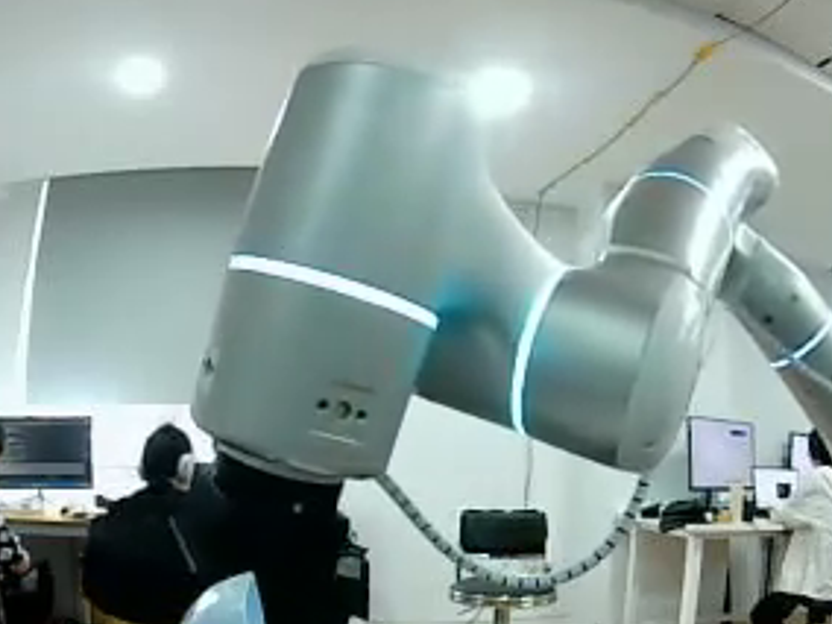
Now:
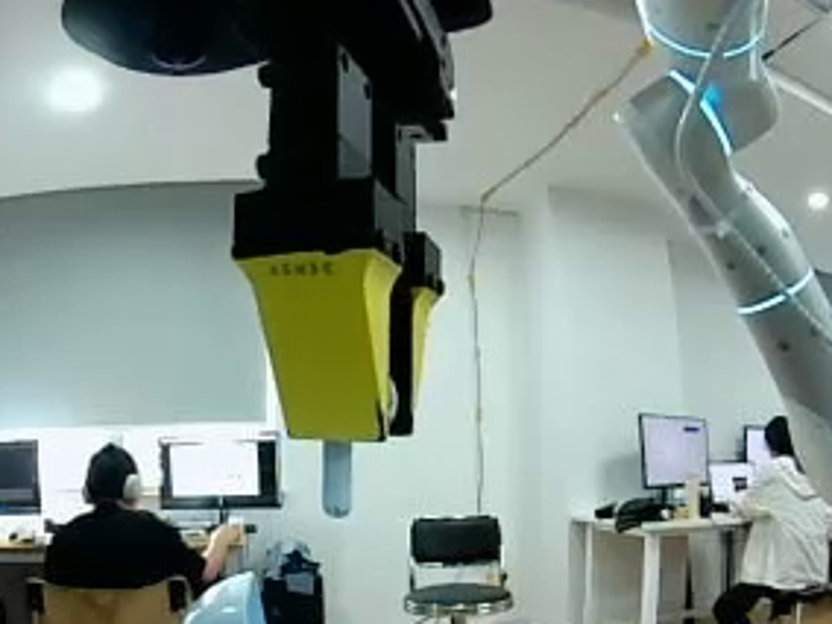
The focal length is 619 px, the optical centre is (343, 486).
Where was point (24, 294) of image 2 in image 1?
[80, 272]
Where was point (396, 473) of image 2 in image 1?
[449, 461]
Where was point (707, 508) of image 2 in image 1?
[750, 512]
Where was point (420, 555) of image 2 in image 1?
[467, 545]
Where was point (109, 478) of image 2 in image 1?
[165, 457]
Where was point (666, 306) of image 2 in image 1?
[718, 308]
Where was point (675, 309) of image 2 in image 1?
[726, 311]
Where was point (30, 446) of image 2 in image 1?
[84, 422]
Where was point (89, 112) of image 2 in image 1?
[151, 97]
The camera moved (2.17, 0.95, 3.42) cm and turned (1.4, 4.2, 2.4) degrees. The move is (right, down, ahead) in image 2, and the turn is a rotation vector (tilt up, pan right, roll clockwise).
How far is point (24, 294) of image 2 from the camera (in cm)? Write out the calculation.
Match in image 1: (80, 272)
Lens distortion: too large to triangulate
Depth ≈ 270.8 cm
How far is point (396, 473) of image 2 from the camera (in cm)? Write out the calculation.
Match in image 1: (449, 461)
Lens distortion: small
Without the rotation = (449, 461) rotated by (-1.4, -4.2, -2.4) degrees = (402, 473)
Shift in x = 402 - 396 = 6 px, too small to triangulate
Depth ≈ 295.2 cm
